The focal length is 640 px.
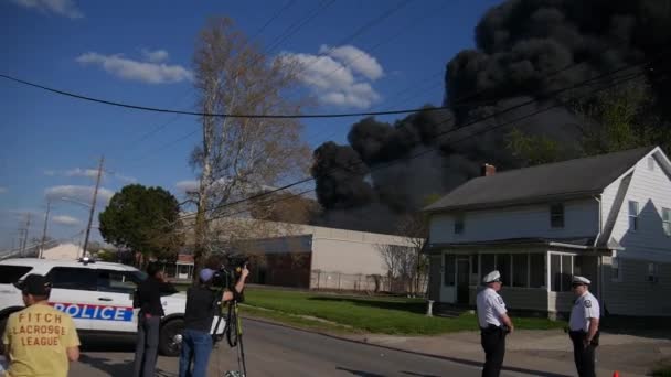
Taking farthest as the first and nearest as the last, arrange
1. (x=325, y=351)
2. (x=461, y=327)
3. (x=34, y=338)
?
(x=461, y=327)
(x=325, y=351)
(x=34, y=338)

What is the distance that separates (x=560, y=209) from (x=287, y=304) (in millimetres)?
11814

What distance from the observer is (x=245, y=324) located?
18906mm

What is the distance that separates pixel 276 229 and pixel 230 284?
89.8 feet

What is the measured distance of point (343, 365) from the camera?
439 inches

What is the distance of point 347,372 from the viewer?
1034 centimetres

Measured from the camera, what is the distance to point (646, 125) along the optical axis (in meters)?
42.1

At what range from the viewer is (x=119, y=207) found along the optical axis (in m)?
57.2

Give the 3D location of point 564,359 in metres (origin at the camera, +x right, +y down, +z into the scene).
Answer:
(4.86, 3.64, 13.48)

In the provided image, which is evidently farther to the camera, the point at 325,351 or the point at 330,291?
the point at 330,291

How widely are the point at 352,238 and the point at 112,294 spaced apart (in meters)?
47.4

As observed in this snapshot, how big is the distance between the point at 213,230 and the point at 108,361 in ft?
76.7

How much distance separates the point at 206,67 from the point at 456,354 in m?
23.4

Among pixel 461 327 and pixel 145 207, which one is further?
pixel 145 207

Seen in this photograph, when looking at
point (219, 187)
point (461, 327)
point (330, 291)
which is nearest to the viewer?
point (461, 327)

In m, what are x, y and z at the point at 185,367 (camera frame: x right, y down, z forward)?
(-1.64, 1.97, 6.98)

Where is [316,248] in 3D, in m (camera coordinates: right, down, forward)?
(-1.64, 5.12, 54.06)

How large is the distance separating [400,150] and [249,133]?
2819 centimetres

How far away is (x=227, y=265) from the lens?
27.7ft

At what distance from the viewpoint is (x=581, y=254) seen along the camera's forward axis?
24.3m

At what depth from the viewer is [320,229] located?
58375 mm

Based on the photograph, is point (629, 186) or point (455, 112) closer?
point (629, 186)

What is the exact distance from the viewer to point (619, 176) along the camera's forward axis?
24781mm
